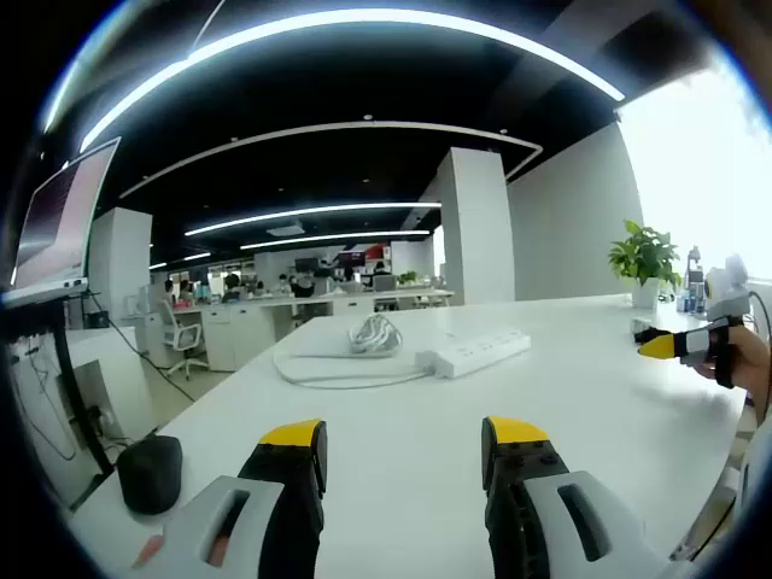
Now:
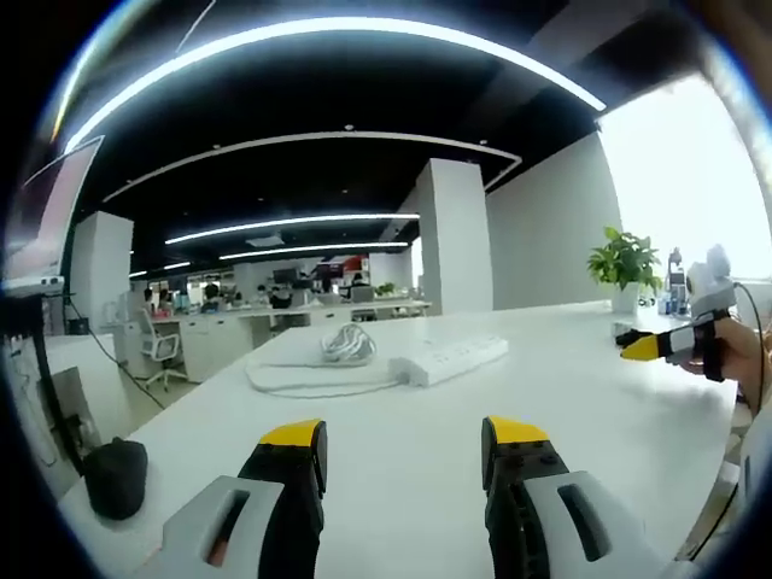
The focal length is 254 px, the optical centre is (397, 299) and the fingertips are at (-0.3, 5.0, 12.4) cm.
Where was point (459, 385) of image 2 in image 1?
[483, 378]
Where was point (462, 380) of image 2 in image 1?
[486, 373]
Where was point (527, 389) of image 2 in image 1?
[548, 383]
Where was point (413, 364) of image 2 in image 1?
[438, 357]
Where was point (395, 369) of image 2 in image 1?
[421, 362]
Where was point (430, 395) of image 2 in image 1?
[454, 387]
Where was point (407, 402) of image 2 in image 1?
[431, 394]
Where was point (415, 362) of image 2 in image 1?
[440, 355]
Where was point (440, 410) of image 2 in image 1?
[465, 403]
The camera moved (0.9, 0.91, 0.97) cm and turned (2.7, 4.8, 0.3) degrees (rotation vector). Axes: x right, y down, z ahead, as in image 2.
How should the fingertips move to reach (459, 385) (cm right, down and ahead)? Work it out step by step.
Match in image 1: (483, 378)
Lens distortion: small
Corrected for the turn = (483, 378) rotated by (-2.7, -4.8, -0.3) degrees = (461, 389)
Parallax in y = 389 − 385 = 4 px, too small to triangulate
Depth ≈ 32.4 cm
Right of the camera ≈ 8.4 cm
Down from the camera ≈ 11.7 cm
From the fingertips = (right, down, depth) − fingertips = (8.4, 11.7, 32.4) − (-0.3, 5.0, 12.4) = (8.7, 6.7, 20.0) cm
Would closing now pinch that exact spot? no
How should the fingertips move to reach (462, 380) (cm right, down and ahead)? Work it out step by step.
Match in image 1: (486, 373)
Lens distortion: small
Corrected for the turn = (486, 373) rotated by (-2.7, -4.8, -0.3) degrees = (464, 384)
Parallax in y = 384 − 380 = 4 px, too small to triangulate
Depth ≈ 33.9 cm
Right of the camera ≈ 9.2 cm
Down from the camera ≈ 11.5 cm
From the fingertips = (right, down, depth) − fingertips = (9.2, 11.5, 33.9) − (-0.3, 5.0, 12.4) = (9.5, 6.5, 21.5) cm
Would closing now pinch that exact spot? no
